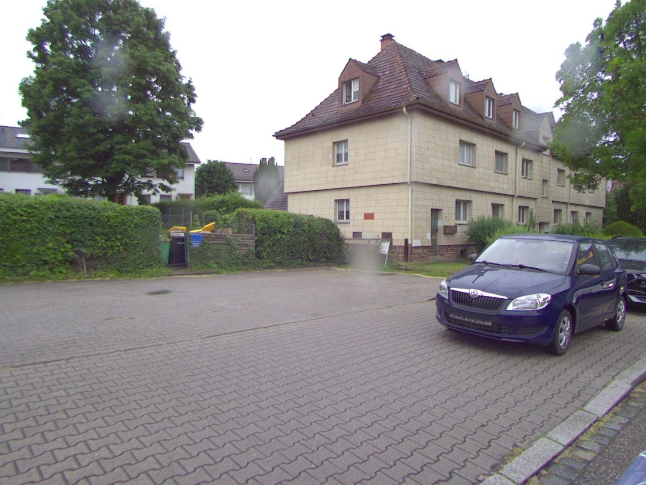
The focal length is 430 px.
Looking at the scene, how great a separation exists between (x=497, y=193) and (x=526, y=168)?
14.4ft

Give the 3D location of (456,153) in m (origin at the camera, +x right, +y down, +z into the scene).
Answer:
(5.98, -3.83, 19.53)

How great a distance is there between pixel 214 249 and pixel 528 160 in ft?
66.1

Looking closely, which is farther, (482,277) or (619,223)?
(619,223)

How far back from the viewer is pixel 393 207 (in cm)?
1830

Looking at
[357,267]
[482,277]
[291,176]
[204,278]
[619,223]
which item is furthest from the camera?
[619,223]

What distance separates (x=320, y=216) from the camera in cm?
1826

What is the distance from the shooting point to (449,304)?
577 centimetres

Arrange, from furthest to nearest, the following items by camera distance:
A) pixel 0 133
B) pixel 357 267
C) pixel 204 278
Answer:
pixel 0 133 > pixel 357 267 > pixel 204 278

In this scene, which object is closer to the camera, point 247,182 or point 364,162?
point 364,162

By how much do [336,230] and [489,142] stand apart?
9417 mm

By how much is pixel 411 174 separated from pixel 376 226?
2731 millimetres

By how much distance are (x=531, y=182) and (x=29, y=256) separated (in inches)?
987

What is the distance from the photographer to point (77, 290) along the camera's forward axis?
903cm

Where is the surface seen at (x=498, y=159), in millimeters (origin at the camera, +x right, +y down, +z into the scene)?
(9209, -4220, 23037)

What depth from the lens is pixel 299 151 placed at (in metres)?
22.2

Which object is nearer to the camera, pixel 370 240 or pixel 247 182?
pixel 370 240

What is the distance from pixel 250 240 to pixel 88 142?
1599 centimetres

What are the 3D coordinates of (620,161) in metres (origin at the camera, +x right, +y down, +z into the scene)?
(8.86, -2.33, 13.20)

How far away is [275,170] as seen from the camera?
3742 centimetres

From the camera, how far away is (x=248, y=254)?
15.1 meters

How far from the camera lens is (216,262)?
558 inches

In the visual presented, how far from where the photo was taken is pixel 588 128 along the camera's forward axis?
14167 mm
